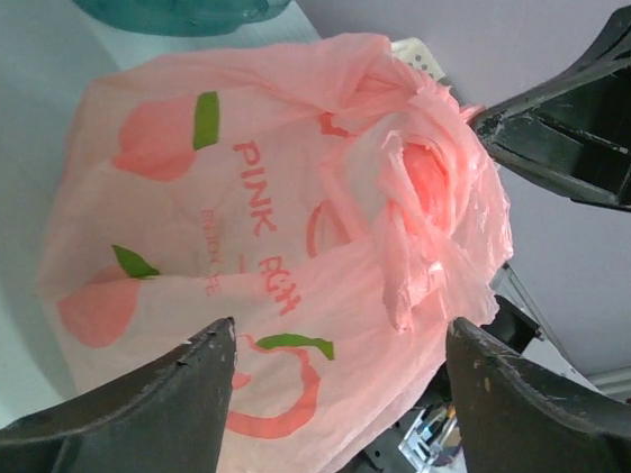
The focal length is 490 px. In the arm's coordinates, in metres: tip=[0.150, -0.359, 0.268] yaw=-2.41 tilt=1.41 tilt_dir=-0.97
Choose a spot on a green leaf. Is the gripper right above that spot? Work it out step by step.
Green leaf: at (286, 339)
Spot straight below the gripper: (111, 439)
Gap right in the picture ≈ 0.023 m
Gap up in the picture ≈ 0.022 m
Picture right, in the arm's axes = (cos(yaw), sin(yaw)) = (cos(-2.41), sin(-2.41)) = (-0.744, -0.668)
Picture up, in the arm's axes = (-sin(yaw), cos(yaw)) = (0.668, -0.744)
Move = gap right · picture right + gap up · picture up = 0.023 · (-0.744, -0.668) + 0.022 · (0.668, -0.744) = (-0.002, -0.032) m
Goal = tip + move = (0.150, -0.359) + (-0.002, -0.032) = (0.148, -0.391) m
Distance to move = √((-0.002)² + (-0.032)²) = 0.032 m
Lined up (within 0.02 m)? 0.032 ≥ 0.02, so no
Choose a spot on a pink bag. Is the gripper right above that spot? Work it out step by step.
Pink bag: at (282, 199)
Spot straight below the gripper: (111, 439)
Gap right in the picture ≈ 0.027 m
Gap up in the picture ≈ 0.115 m
Picture right, in the arm's axes = (cos(yaw), sin(yaw)) = (cos(-2.41), sin(-2.41)) = (-0.744, -0.668)
Picture up, in the arm's axes = (-sin(yaw), cos(yaw)) = (0.668, -0.744)
Move = gap right · picture right + gap up · picture up = 0.027 · (-0.744, -0.668) + 0.115 · (0.668, -0.744) = (0.057, -0.104) m
Goal = tip + move = (0.150, -0.359) + (0.057, -0.104) = (0.207, -0.463) m
Distance to move = √(0.057² + (-0.104)²) = 0.119 m
Lined up (within 0.02 m)? 0.119 ≥ 0.02, so no
